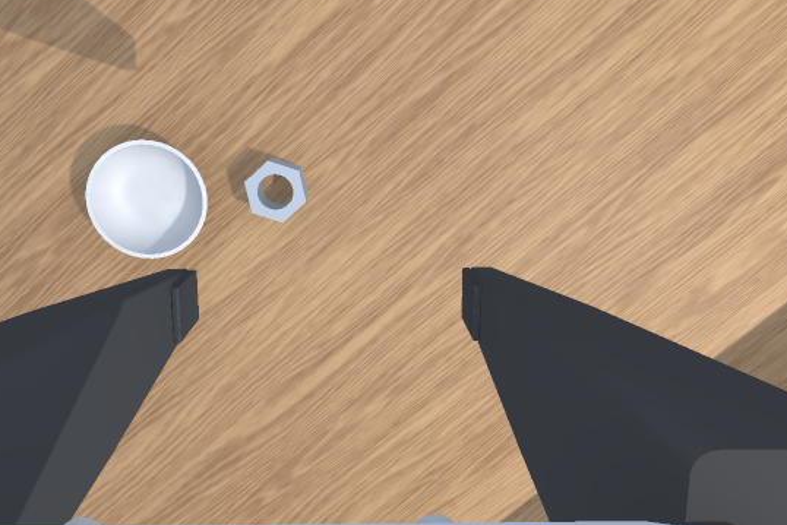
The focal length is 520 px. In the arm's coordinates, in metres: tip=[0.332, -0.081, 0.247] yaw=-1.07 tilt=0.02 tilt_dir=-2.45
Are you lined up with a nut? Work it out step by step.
Nut: pixel (264, 202)
Going straight down, the gripper lands at: (346, 186)
Error right in the picture ~ -0.058 m
Error up in the picture ~ -0.009 m
Picture right, in the arm's axes = (cos(yaw), sin(yaw)) = (cos(-1.07), sin(-1.07)) = (0.480, -0.877)
Picture up, in the arm's axes = (-sin(yaw), cos(yaw)) = (0.877, 0.480)
Move = error right * picture right + error up * picture up = -0.058 * (0.480, -0.877) + (-0.009) * (0.877, 0.480) = (-0.036, 0.047) m
New position = tip + move = (0.332, -0.081) + (-0.036, 0.047) = (0.296, -0.034) m
Length of the move = sqrt((-0.036)**2 + 0.047**2) = 0.059 m
Lined up (within 0.02 m)? 0.059 >= 0.02, so no
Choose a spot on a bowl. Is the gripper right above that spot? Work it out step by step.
Bowl: pixel (147, 199)
Going straight down, the gripper lands at: (346, 186)
Error right in the picture ~ -0.144 m
Error up in the picture ~ -0.009 m
Picture right, in the arm's axes = (cos(yaw), sin(yaw)) = (cos(-1.07), sin(-1.07)) = (0.480, -0.877)
Picture up, in the arm's axes = (-sin(yaw), cos(yaw)) = (0.877, 0.480)
Move = error right * picture right + error up * picture up = -0.144 * (0.480, -0.877) + (-0.009) * (0.877, 0.480) = (-0.077, 0.122) m
New position = tip + move = (0.332, -0.081) + (-0.077, 0.122) = (0.255, 0.041) m
Length of the move = sqrt((-0.077)**2 + 0.122**2) = 0.144 m
Lined up (within 0.02 m)? 0.144 >= 0.02, so no
